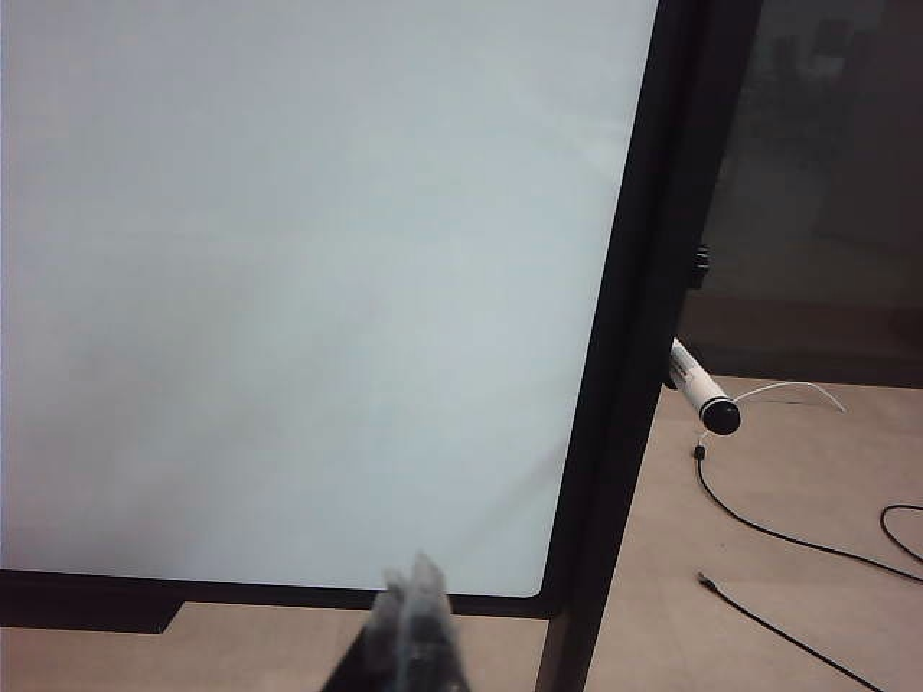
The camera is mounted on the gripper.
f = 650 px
Which way, and how far, should the hand shift sideways to be centered on the whiteboard at (306, 229)?
a) 68 millimetres right
b) 68 millimetres left
Answer: b
Camera-to-whiteboard at (306, 229) range?
a) 632 millimetres
b) 1364 millimetres
c) 293 millimetres
Answer: c
